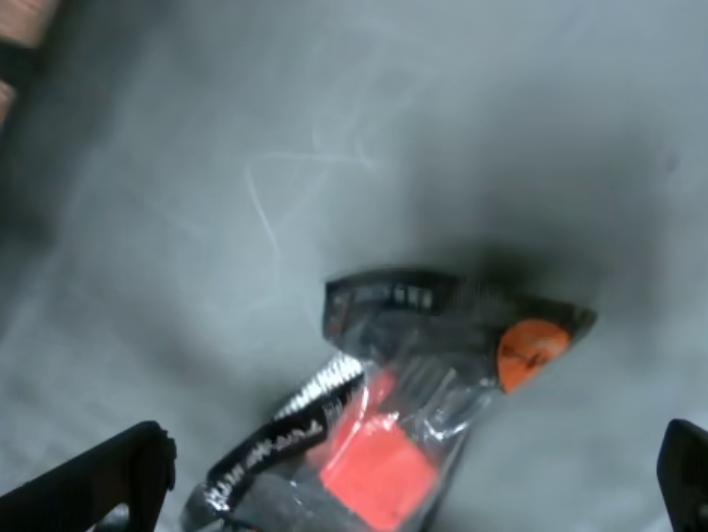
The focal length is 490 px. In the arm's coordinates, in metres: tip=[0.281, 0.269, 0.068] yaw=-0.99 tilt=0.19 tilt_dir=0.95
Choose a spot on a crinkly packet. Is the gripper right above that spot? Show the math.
Crinkly packet: pixel (384, 396)
Where the gripper would land: (418, 384)
Error right in the image ≈ -0.008 m
Error up in the image ≈ -0.003 m
Image right, in the arm's axes = (cos(yaw), sin(yaw)) = (cos(-0.99), sin(-0.99)) = (0.549, -0.836)
Image up, in the arm's axes = (-sin(yaw), cos(yaw)) = (0.836, 0.549)
Move = error right * image right + error up * image up = -0.008 * (0.549, -0.836) + (-0.003) * (0.836, 0.549) = (-0.007, 0.005) m
New position = tip + move = (0.281, 0.269) + (-0.007, 0.005) = (0.274, 0.274) m
Distance to move = sqrt((-0.007)^2 + 0.005^2) = 0.009 m
Lined up (within 0.02 m)? 0.009 < 0.02, so yes
